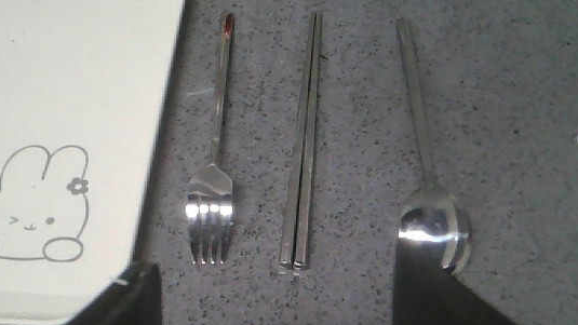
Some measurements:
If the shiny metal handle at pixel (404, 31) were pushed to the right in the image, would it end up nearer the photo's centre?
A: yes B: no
B
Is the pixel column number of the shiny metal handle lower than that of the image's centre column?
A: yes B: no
B
